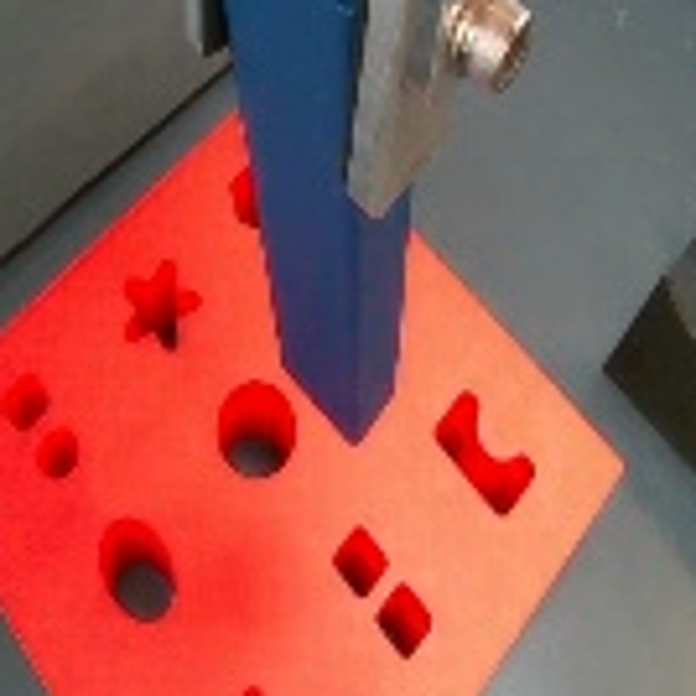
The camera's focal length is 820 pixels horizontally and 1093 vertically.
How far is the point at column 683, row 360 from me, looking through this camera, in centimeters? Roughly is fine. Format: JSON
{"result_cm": 40}
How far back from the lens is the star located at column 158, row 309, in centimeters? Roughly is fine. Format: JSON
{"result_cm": 40}
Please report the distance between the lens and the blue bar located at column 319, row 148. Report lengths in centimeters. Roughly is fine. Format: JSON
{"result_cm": 16}
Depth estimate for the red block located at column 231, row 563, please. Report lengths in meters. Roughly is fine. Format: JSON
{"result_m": 0.34}
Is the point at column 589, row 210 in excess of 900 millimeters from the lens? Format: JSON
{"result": false}
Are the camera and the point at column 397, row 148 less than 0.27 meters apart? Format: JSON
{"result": true}
